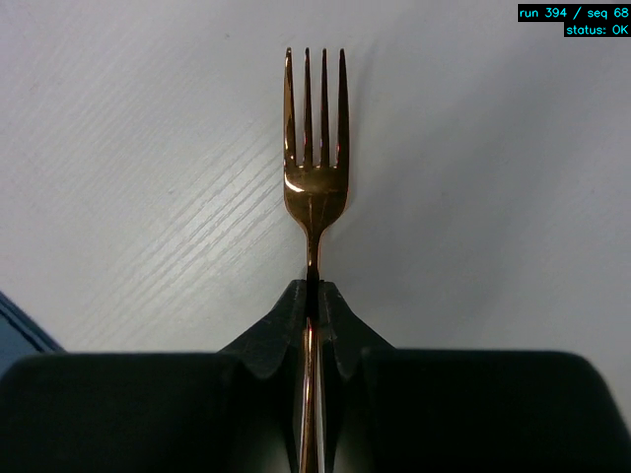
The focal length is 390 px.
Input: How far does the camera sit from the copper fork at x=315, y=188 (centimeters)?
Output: Approximately 13.6 cm
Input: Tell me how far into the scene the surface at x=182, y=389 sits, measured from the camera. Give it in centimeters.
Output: Approximately 3.6 cm
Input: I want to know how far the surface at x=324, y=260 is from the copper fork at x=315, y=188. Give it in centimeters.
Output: Approximately 3.1 cm
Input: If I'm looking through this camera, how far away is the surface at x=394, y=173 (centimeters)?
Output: Approximately 14.4 cm
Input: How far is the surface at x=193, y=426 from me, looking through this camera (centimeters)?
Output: Approximately 3.9 cm
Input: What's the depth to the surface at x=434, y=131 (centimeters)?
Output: Approximately 14.0 cm
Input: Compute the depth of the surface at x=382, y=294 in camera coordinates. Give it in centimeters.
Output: Approximately 15.4 cm
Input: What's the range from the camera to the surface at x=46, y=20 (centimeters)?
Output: Approximately 14.1 cm
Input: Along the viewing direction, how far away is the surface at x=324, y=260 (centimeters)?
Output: Approximately 15.2 cm
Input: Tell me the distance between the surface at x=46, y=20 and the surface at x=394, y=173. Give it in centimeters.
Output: Approximately 14.0 cm
